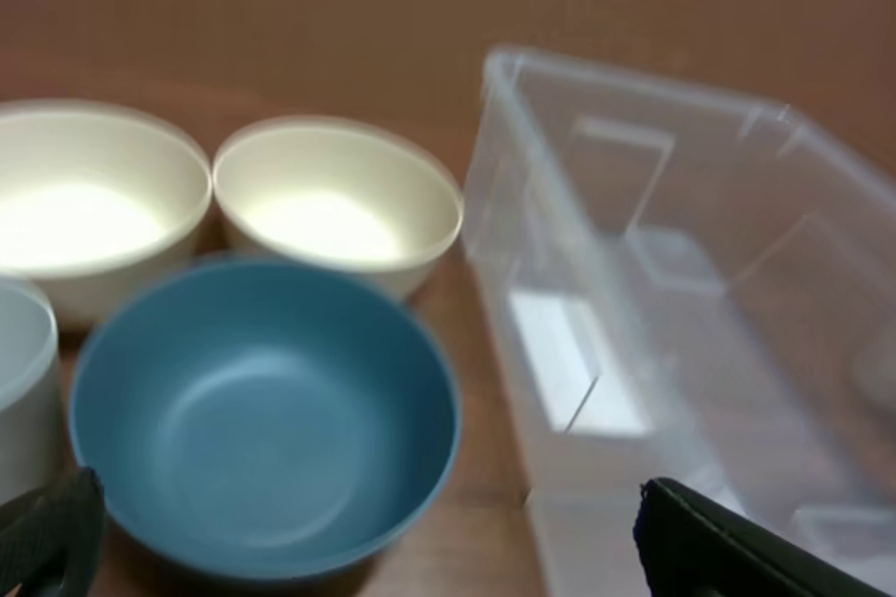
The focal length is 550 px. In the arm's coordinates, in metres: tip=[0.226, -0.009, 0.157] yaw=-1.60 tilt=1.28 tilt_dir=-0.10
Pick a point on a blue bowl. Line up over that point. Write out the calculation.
Blue bowl: pixel (265, 416)
Spot straight below the gripper: below the picture
Gap right in the picture ≈ -0.024 m
Gap up in the picture ≈ 0.129 m
Picture right, in the arm's axes = (cos(yaw), sin(yaw)) = (cos(-1.60), sin(-1.60)) = (-0.029, -1.000)
Picture up, in the arm's axes = (-sin(yaw), cos(yaw)) = (1.000, -0.029)
Move = gap right × picture right + gap up × picture up = -0.024 × (-0.029, -1.000) + 0.129 × (1.000, -0.029) = (0.130, 0.020) m
Goal = tip + move = (0.226, -0.009) + (0.130, 0.020) = (0.356, 0.011) m
Distance to move = √(0.130² + 0.020²) = 0.132 m
Already lined up (within 0.02 m)? 0.132 ≥ 0.02, so no
